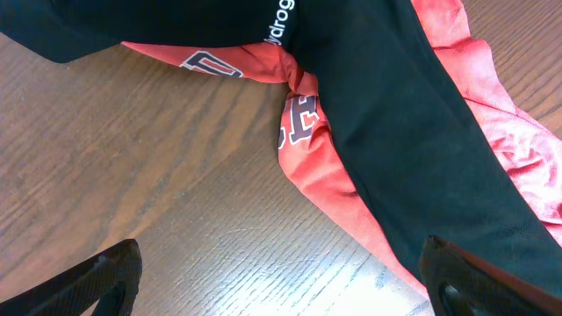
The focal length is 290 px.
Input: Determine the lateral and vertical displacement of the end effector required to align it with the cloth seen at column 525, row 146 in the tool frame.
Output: right: 8.6 in, down: 0.9 in
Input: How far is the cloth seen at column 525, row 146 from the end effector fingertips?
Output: 10.7 in
